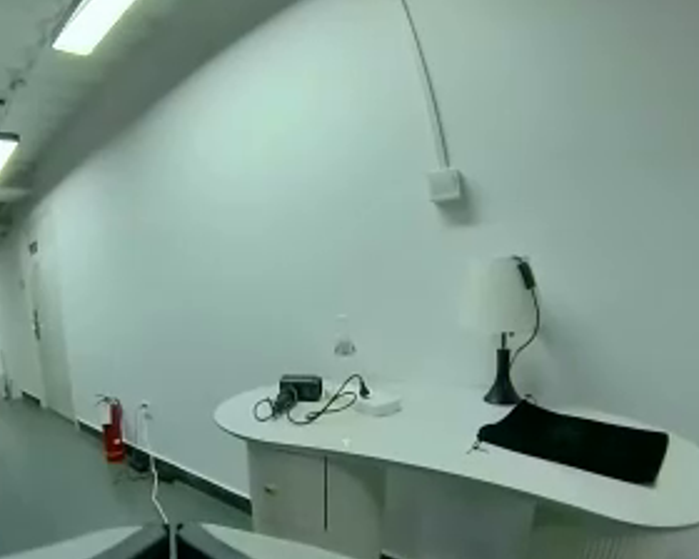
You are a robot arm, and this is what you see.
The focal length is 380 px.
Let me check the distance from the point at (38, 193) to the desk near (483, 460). roughly 3.87 metres
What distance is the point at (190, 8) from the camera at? roughly 1.66 metres
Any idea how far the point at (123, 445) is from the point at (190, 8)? roughly 2.67 metres
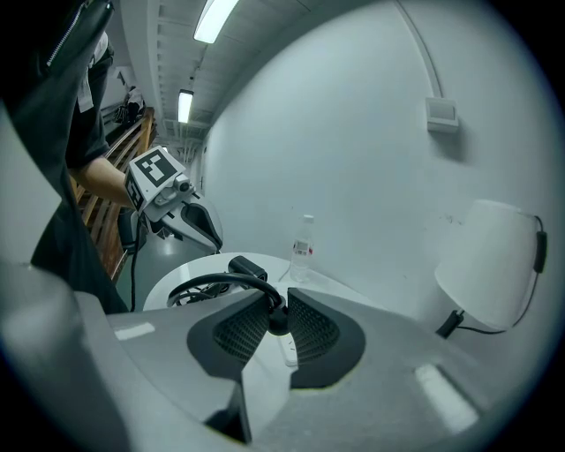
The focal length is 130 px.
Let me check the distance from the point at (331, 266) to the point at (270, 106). roughly 1.01 metres
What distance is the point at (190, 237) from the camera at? roughly 0.18 metres
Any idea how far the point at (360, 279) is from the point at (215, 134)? roughly 2.67 metres
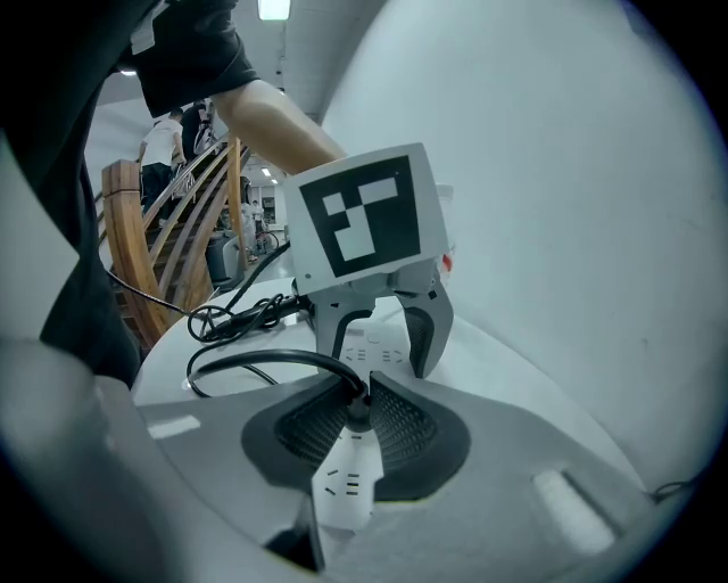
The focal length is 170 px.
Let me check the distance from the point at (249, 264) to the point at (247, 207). roughly 0.99 metres
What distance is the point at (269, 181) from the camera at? roughly 3.52 metres
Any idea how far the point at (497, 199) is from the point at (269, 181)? roughly 4.82 metres
